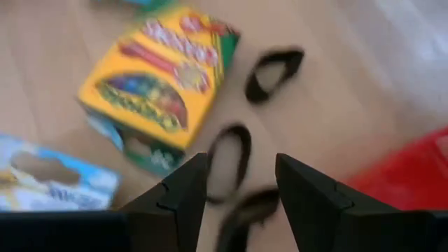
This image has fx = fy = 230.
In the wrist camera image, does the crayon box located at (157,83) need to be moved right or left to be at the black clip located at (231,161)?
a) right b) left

a

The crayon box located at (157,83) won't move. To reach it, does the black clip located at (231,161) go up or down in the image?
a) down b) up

b

